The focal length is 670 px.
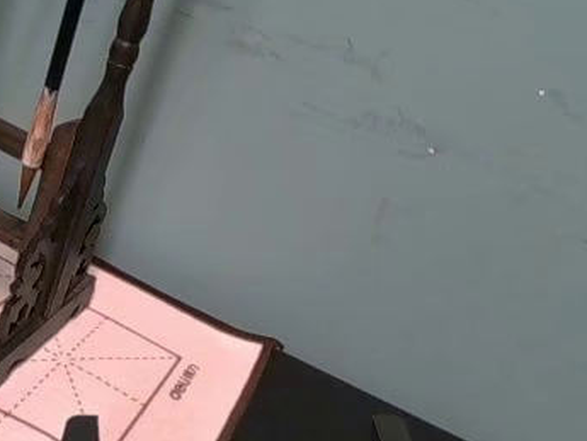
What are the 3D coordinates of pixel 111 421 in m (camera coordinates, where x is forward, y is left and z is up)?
(0.315, 0.088, -0.097)

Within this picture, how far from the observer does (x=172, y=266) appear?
437 mm

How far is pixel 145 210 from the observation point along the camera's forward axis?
0.428 meters

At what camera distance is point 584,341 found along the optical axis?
41.0 centimetres

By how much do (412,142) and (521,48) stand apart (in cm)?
7.2

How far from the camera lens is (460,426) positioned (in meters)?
0.439

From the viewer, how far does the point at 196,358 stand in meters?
0.386

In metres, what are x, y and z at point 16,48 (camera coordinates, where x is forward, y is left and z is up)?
(0.409, 0.177, 0.110)

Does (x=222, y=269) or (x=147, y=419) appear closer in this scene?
(x=147, y=419)

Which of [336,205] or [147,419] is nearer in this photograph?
[147,419]

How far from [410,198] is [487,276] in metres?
0.064

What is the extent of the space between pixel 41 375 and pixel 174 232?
13.8 cm

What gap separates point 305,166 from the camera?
15.89 inches

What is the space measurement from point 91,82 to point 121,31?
0.489 ft

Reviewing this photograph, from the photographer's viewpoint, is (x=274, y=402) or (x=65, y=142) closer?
(x=65, y=142)

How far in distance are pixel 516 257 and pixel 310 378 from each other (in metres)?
0.138

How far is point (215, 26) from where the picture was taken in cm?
38.5

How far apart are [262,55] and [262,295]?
151mm

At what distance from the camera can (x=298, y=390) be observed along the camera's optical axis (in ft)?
1.295

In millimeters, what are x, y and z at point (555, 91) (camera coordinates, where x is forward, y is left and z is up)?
(370, -135, 67)

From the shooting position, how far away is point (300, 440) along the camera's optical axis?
1.172 feet
